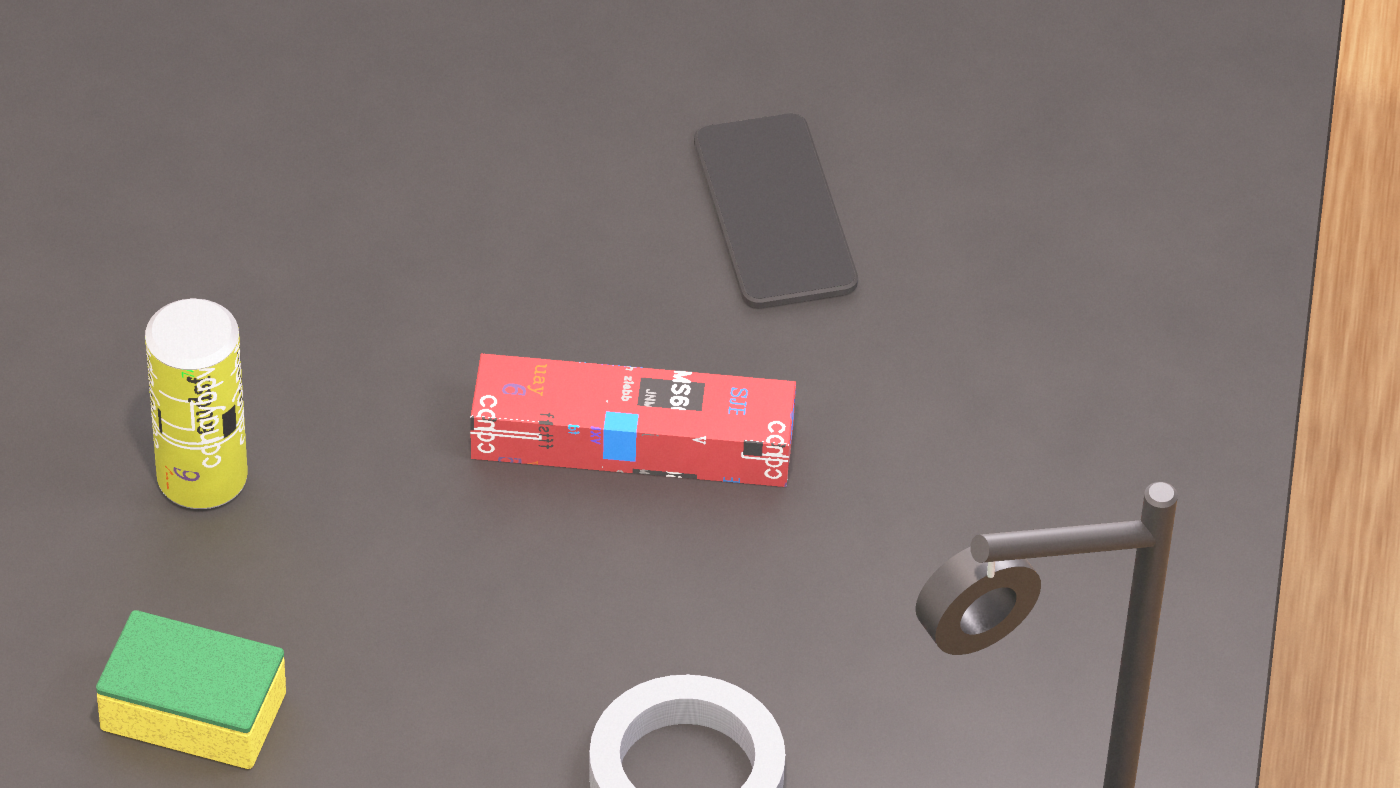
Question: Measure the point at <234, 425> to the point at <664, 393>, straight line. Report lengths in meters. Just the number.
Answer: 0.25

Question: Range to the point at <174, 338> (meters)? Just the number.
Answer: 3.03

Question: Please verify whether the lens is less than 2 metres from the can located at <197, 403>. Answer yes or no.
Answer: no

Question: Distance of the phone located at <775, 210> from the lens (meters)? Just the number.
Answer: 3.28

